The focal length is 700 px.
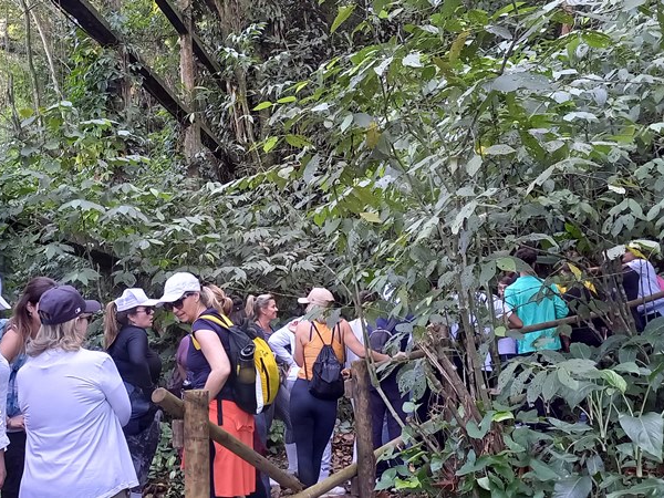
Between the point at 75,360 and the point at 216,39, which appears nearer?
the point at 75,360

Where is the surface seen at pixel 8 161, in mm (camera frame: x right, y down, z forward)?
(-3072, -836, 6400)

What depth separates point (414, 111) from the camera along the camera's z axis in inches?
123

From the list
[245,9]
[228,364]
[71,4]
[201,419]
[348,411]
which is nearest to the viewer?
[201,419]

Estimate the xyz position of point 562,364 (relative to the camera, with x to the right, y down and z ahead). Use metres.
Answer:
(0.91, 0.46, 2.86)

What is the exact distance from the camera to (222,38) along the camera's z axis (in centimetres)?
1186

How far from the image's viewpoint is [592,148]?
2.85 meters

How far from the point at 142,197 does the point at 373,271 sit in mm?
3504

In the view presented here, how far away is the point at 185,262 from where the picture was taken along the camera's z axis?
268 inches

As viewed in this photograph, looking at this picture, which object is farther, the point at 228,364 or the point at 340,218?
the point at 228,364

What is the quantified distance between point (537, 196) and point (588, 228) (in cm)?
43

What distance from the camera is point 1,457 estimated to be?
316 centimetres

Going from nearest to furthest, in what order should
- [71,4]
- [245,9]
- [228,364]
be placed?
[228,364], [71,4], [245,9]

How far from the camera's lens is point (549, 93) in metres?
3.31

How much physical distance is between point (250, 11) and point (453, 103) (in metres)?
9.92

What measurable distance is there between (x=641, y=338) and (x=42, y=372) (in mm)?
2812

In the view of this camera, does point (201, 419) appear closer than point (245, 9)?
Yes

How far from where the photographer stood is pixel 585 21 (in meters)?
4.49

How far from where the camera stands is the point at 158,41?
38.7 feet

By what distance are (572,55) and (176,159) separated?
23.8ft

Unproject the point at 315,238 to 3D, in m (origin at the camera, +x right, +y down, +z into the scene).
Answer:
(-0.19, -0.12, 7.80)

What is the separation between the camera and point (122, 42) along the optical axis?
877 centimetres

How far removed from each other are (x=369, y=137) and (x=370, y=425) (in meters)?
1.90
